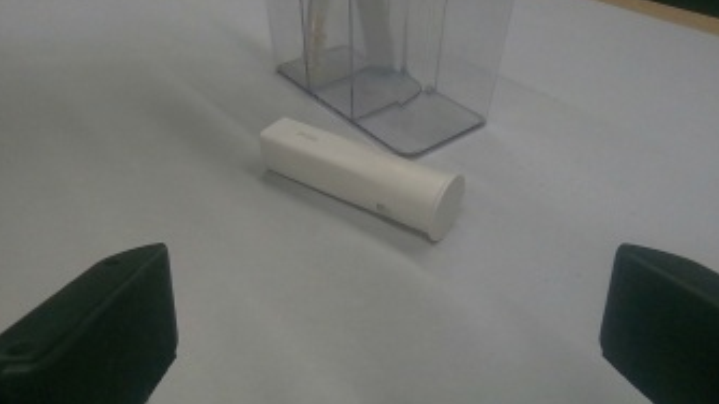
Physically, the tube is about 89 millimeters in length.
The width of the tube is 22 millimeters.
